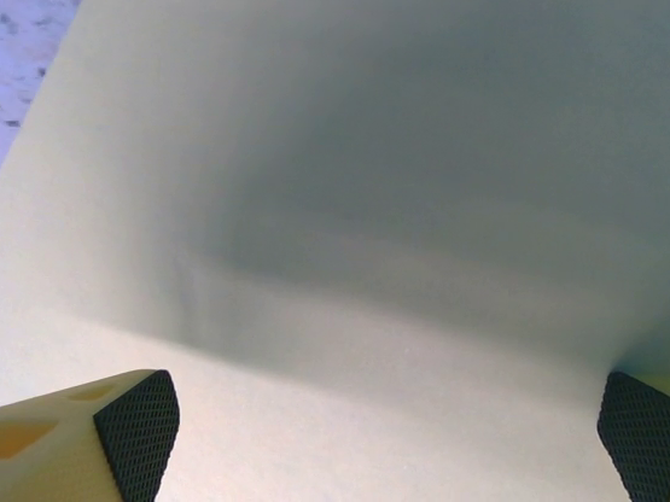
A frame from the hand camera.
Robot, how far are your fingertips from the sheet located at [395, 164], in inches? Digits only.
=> 1.8
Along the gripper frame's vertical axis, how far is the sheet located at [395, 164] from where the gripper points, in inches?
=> up: 1.7
